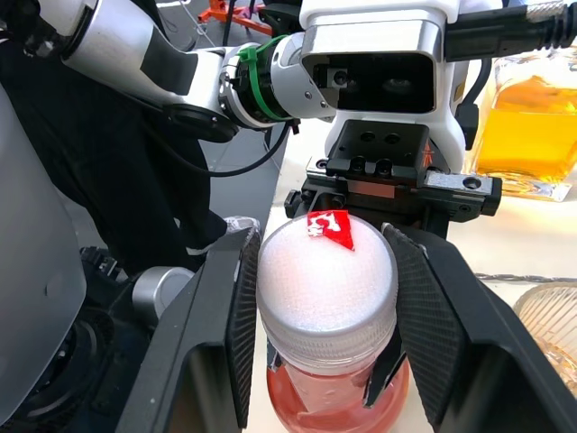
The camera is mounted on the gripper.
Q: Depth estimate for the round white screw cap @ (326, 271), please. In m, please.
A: 0.087 m
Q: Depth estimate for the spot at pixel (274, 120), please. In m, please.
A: 0.285 m
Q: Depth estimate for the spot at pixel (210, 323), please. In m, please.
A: 0.061 m
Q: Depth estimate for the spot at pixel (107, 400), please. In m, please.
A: 0.340 m
